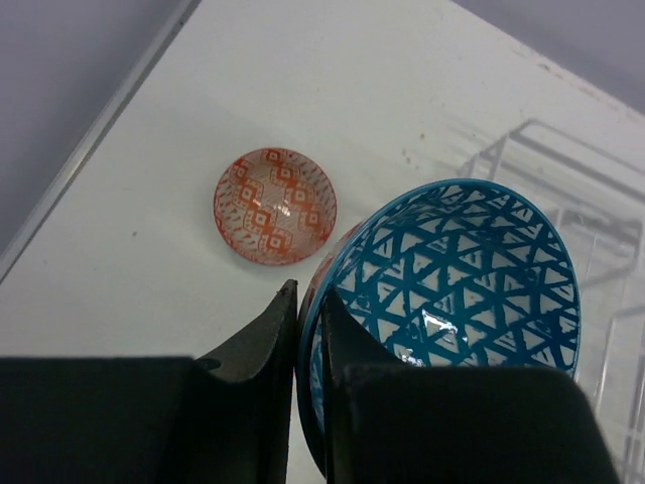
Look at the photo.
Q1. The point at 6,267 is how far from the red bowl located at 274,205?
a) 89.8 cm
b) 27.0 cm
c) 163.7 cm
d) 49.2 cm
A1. b) 27.0 cm

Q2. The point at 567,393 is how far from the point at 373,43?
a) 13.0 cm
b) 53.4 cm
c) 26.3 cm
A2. b) 53.4 cm

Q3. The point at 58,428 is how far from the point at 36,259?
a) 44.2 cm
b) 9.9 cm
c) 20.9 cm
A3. a) 44.2 cm

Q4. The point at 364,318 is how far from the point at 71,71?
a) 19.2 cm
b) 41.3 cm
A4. b) 41.3 cm

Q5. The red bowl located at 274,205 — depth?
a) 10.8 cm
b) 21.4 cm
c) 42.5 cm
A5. c) 42.5 cm

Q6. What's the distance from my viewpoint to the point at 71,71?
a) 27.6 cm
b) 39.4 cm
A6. b) 39.4 cm

